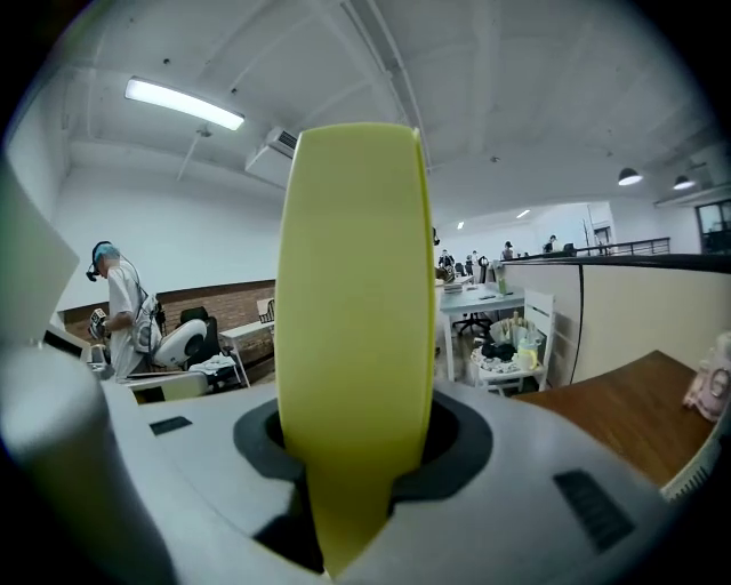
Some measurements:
**Question:** what depth is the folder at (354,307) at
I need it in centimeters.
**Answer:** 5.9

**Question:** Compute the depth of point (387,199) in camera coordinates. I need it in centimeters.
**Answer:** 6.2

**Question:** How far away from the viewer does point (442,199) sit? I need it in centimeters.
**Answer:** 350.1

**Question:** How far does the camera sit from point (229,290)? I need it in centimeters.
**Answer:** 224.5

